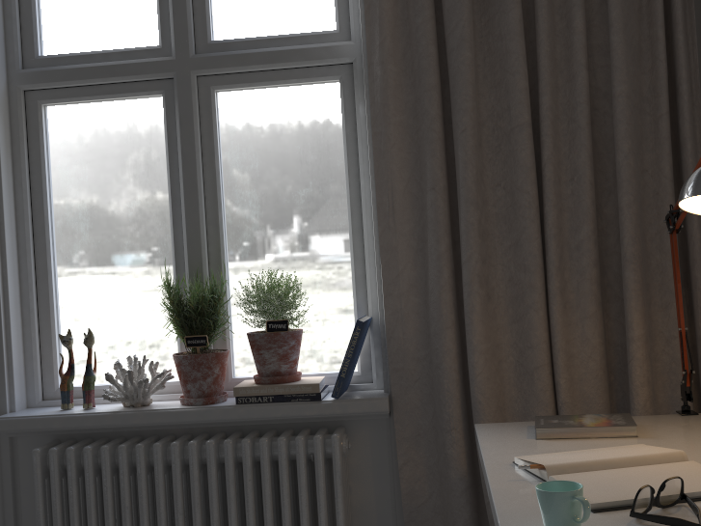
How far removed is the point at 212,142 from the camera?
8.15 ft

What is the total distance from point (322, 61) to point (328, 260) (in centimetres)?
56

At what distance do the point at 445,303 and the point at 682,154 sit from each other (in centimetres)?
70

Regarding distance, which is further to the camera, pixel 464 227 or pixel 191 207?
pixel 191 207

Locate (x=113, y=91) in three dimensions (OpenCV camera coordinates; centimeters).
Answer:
(-69, -50, 251)

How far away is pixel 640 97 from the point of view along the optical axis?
7.10 feet

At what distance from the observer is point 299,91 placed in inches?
97.8

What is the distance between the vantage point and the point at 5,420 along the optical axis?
7.69ft

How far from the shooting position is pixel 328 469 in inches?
90.3

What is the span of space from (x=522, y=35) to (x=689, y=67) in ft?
1.40

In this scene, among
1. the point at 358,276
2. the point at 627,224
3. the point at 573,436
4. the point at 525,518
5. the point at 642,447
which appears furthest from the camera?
the point at 358,276

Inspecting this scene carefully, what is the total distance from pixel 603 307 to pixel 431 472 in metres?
0.62

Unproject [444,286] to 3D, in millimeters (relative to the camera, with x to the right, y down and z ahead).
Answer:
(240, 59, 2170)

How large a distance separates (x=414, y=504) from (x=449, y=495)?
118 mm

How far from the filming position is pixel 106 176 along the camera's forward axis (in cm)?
254

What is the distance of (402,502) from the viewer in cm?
225

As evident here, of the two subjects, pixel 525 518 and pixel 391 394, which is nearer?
pixel 525 518

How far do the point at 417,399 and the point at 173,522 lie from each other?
75 centimetres

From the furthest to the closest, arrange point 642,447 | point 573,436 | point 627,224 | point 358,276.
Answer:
point 358,276
point 627,224
point 573,436
point 642,447

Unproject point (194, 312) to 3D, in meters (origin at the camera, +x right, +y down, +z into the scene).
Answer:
(-0.42, 0.13, 2.33)

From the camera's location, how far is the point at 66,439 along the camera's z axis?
7.94 feet

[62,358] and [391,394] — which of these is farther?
[62,358]

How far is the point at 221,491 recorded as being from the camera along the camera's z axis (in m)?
2.28
